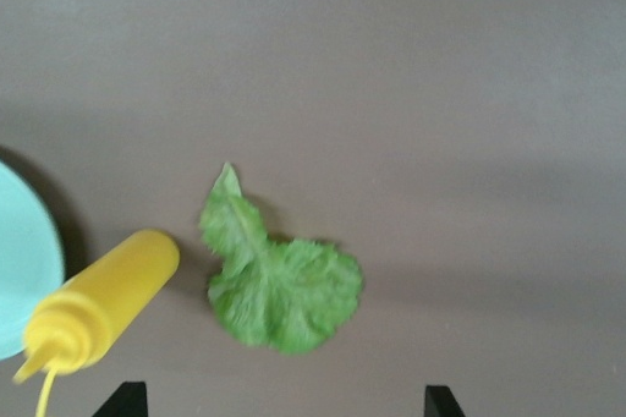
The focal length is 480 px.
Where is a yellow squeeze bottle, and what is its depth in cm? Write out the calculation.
Position in the image: (75, 325)
Edge pixels: (46, 297), (110, 346)
Size in pixels = √((110 − 46)² + (346 − 297)²) = 81 px
True size ≈ 4.5 cm
Depth = focal length × true size / size in pixels = 480 × 4.5 / 81 = 26.7 cm
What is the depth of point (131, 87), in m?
0.363
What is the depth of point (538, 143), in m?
0.362
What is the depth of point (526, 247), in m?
0.386
